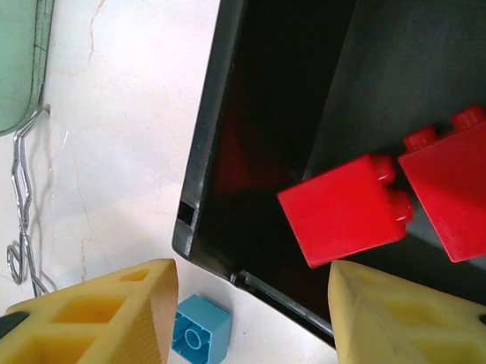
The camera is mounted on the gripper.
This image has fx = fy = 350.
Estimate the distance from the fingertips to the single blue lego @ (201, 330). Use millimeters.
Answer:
Something like 143 millimetres.
